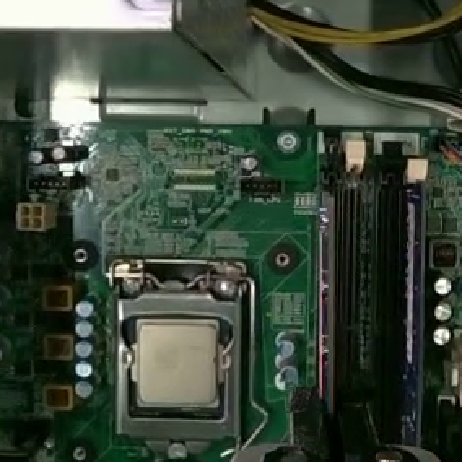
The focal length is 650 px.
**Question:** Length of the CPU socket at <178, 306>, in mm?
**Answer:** Roughly 66 mm.

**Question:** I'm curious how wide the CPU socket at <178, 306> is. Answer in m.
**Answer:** Roughly 0.046 m.

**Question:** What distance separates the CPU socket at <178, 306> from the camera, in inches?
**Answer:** Roughly 9.2 in.

